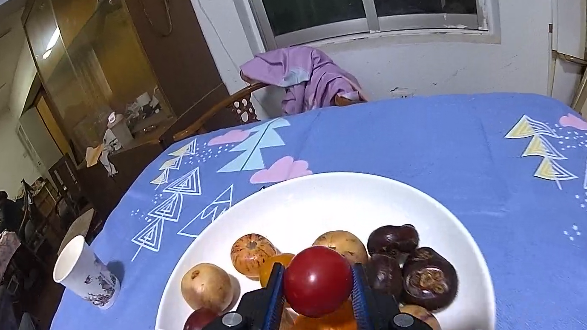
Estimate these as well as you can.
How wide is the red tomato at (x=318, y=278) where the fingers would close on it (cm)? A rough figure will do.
approximately 3 centimeters
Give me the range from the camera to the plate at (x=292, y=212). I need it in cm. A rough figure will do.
approximately 25 centimeters
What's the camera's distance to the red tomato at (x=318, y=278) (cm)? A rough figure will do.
approximately 10 centimeters
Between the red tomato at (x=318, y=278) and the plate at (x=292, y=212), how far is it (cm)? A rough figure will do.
approximately 15 centimeters
